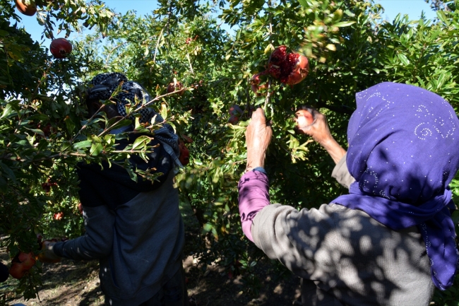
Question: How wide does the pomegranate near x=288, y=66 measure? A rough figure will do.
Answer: Somewhere near 0.1 m.

